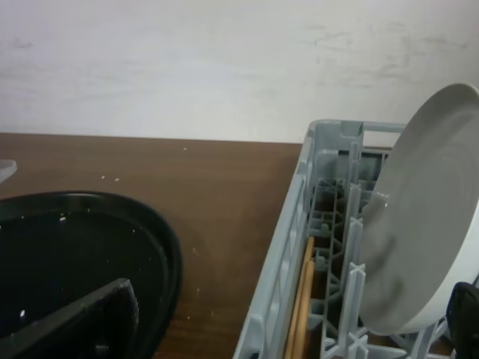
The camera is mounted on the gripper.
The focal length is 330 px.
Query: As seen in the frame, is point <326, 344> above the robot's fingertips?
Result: No
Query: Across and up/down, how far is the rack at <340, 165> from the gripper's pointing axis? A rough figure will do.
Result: Right by 7 cm and down by 11 cm
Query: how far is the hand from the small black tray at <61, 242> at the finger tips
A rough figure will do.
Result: Approx. 38 cm
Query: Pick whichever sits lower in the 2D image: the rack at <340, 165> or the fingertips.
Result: The fingertips
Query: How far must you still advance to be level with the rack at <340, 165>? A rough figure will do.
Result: Approx. 37 cm
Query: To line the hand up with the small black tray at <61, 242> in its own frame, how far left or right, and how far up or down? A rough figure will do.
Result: Left by 26 cm and down by 15 cm
